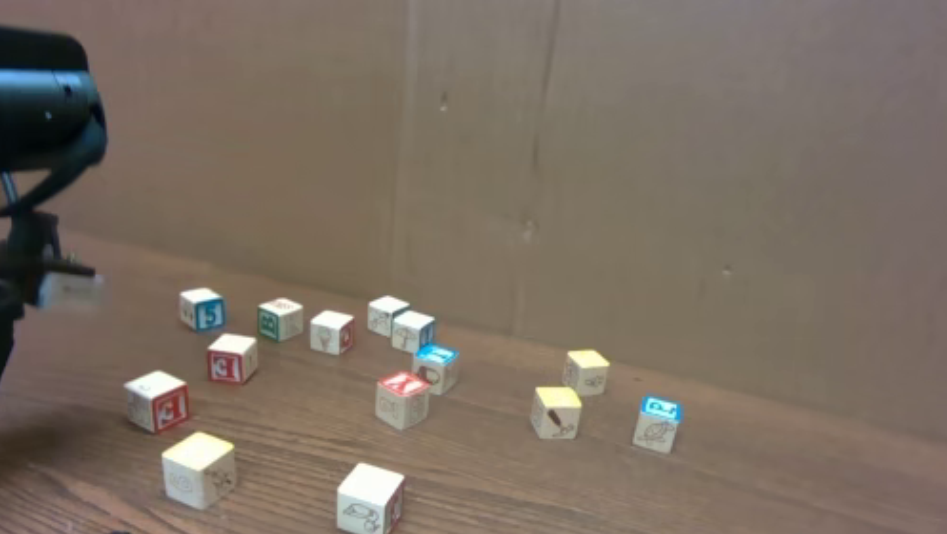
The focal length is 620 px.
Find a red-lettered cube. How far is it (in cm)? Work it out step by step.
Location: (159, 393)
Edge pixels: (157, 372), (157, 431)
Span in pixels = 431 − 372 = 59 px
Physical span ≈ 4.2 cm
Distance = focal length × physical span / span in pixels = 620 × 4.2 / 59 = 44.1 cm
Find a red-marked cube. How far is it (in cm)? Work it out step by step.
Location: (404, 390)
Edge pixels: (402, 372), (402, 428)
Span in pixels = 428 − 372 = 56 px
Physical span ≈ 4.2 cm
Distance = focal length × physical span / span in pixels = 620 × 4.2 / 56 = 46.5 cm
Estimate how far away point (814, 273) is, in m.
0.542
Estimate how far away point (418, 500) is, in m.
0.398
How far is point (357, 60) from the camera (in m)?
0.618
